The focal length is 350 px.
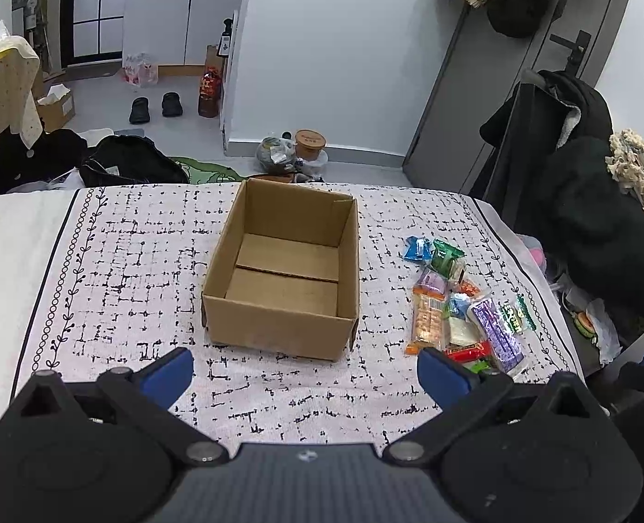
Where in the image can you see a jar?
[311, 142]

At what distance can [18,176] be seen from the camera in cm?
95.3

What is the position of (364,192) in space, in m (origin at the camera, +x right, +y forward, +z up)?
(0.082, 0.651, 0.132)

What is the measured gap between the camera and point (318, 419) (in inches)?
12.54

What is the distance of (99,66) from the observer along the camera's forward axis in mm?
2138

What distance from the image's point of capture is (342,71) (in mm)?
1343

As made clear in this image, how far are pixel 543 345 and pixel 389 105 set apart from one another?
1.37 metres

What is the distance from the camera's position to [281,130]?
150.3cm

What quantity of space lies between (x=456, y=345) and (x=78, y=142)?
1.56 meters

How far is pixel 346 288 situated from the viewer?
412 millimetres

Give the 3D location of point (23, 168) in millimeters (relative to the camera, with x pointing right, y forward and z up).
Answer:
(-1181, 952, 384)

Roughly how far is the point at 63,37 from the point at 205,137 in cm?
211.2

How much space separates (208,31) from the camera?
196.3cm

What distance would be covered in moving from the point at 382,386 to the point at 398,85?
57.95 inches

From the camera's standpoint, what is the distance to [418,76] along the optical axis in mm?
1423

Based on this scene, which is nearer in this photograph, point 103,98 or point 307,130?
point 307,130

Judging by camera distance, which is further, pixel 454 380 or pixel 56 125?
pixel 56 125

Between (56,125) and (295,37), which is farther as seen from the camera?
(56,125)

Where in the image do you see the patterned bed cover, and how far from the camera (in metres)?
(125, 255), 0.438 metres
